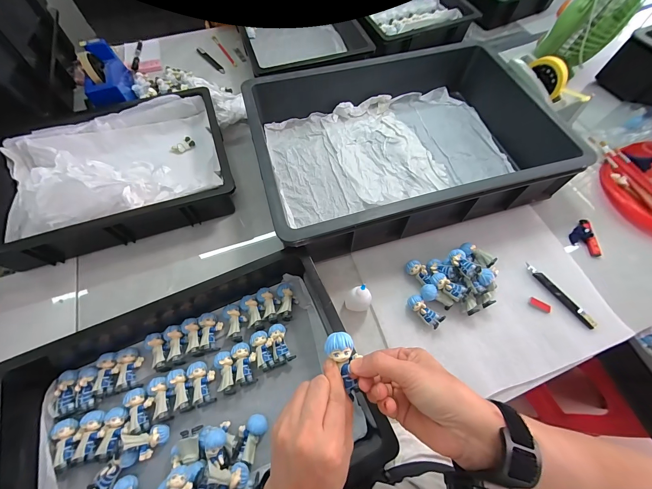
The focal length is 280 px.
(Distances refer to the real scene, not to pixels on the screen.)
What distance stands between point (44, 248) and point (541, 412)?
141.8 cm

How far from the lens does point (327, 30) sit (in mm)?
878

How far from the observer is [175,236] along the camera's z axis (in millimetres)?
552

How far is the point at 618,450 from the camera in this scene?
0.22m

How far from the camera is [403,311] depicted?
493mm

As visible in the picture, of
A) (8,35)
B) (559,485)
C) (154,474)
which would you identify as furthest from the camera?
(8,35)

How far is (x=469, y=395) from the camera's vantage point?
219 mm

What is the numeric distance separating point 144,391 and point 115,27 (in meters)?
1.99

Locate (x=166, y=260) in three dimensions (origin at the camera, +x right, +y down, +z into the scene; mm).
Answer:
(-306, 30, 532)

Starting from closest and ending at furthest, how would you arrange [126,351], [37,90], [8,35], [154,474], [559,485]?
[559,485]
[154,474]
[126,351]
[8,35]
[37,90]

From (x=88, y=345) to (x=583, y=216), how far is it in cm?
96.6

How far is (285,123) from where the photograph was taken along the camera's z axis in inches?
26.77

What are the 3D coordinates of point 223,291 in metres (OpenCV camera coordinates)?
(-0.180, 0.082, 0.487)

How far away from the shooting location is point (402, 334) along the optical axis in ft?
1.56

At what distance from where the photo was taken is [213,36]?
85.5 cm

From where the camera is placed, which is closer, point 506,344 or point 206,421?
point 206,421

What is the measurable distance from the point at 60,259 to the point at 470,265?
0.73 meters

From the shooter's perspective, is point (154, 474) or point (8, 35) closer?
point (154, 474)

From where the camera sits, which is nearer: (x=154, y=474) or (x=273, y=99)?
(x=154, y=474)

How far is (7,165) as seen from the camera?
1.843 ft

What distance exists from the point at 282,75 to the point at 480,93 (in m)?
0.49

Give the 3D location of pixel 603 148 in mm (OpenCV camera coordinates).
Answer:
(655, -228, 653)

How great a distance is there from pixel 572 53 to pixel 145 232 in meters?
1.16
